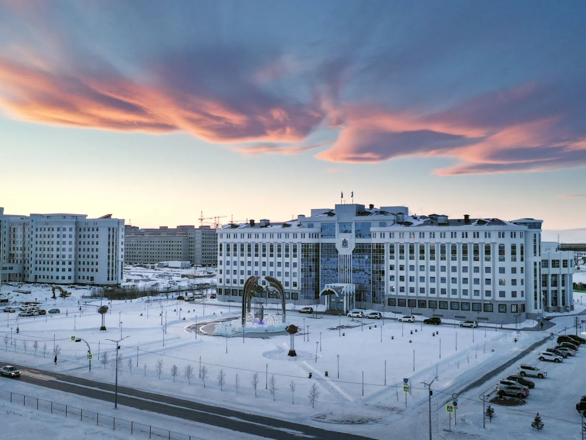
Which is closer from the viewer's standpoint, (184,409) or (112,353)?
(184,409)

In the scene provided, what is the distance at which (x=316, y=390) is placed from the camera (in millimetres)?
57315

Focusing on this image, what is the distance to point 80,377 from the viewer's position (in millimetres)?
61478

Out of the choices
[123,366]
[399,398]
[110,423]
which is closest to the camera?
[110,423]

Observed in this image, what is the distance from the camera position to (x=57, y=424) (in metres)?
45.1

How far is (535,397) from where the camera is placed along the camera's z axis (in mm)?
55724

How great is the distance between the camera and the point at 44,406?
165 ft

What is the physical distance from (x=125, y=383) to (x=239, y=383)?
13268 millimetres

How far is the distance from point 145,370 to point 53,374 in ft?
37.0

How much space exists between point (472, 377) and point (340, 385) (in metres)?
16.9

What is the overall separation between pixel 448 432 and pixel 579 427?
1185 cm

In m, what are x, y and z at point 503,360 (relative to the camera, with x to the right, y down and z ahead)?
(29.19, 19.58, 73.06)

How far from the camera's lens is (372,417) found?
159 feet

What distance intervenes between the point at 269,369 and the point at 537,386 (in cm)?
3160

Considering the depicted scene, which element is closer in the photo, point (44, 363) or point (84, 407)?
point (84, 407)

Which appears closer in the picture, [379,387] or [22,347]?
[379,387]

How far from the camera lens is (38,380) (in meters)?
59.6

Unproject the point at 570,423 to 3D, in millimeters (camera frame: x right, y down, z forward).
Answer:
(24894, 18263, 47401)

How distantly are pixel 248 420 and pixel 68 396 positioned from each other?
68.0 feet

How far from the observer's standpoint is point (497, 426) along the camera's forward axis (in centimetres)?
4634

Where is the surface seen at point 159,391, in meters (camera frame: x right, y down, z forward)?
(-14.70, 18.84, 55.91)

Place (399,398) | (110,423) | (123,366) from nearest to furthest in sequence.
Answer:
(110,423), (399,398), (123,366)

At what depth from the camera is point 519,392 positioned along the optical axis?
2156 inches
